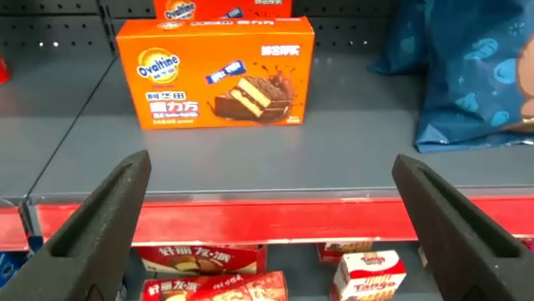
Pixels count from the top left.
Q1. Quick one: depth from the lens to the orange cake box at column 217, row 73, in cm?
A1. Its depth is about 31.2 centimeters.

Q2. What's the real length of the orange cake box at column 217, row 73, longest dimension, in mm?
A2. About 179 millimeters, I think.

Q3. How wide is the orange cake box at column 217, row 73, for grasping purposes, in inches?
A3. It measures about 4.3 inches.

